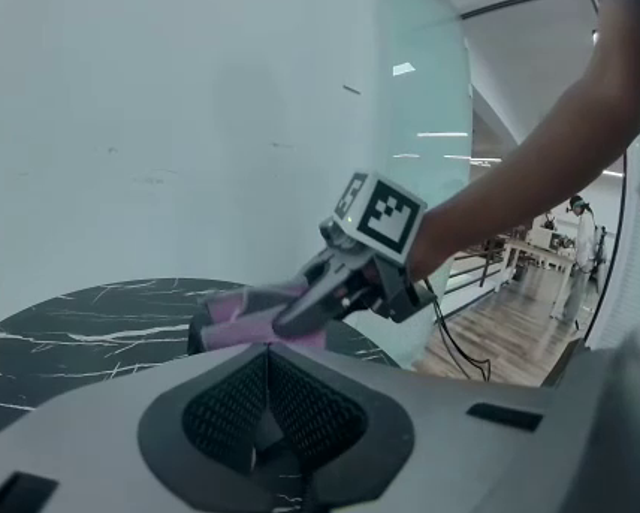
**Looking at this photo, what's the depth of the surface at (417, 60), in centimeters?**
93.6 centimeters

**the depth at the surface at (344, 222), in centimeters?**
20.6 centimeters

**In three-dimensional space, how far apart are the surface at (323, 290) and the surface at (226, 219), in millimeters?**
484 millimeters

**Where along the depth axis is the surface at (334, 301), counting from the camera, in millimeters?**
234 millimeters

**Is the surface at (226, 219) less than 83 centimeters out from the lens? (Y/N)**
Y

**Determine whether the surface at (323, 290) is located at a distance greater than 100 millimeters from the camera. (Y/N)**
Y

